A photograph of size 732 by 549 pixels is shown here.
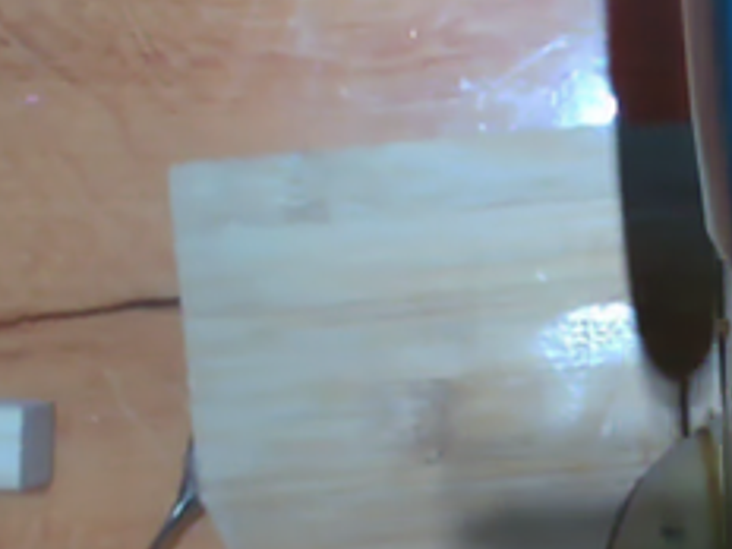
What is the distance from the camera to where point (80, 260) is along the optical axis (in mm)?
354

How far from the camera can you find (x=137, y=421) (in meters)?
0.35

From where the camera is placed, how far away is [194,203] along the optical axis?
1.094 feet

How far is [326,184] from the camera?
330mm

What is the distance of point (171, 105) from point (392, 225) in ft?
0.21

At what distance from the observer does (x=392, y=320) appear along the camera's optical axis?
0.33 m

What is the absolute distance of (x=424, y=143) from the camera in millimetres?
328

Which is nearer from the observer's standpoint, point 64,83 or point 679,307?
point 679,307

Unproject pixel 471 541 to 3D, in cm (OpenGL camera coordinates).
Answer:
(2.4, -6.1, -32.1)

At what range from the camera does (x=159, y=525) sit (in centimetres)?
34.8

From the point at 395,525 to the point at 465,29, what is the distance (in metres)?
0.12

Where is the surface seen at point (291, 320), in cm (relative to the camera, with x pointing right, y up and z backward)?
(-1.7, -1.1, -32.9)

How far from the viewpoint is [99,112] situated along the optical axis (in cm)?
35.5

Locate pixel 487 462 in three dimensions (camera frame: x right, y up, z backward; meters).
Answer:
(0.027, -0.043, -0.322)

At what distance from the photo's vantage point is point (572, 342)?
0.32 meters

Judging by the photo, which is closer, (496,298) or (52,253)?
(496,298)

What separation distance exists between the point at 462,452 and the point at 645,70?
101 mm

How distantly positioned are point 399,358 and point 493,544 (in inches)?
1.88

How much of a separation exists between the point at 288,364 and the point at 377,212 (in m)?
0.04

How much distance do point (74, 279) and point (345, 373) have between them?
0.239 ft

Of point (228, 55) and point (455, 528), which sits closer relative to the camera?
point (455, 528)
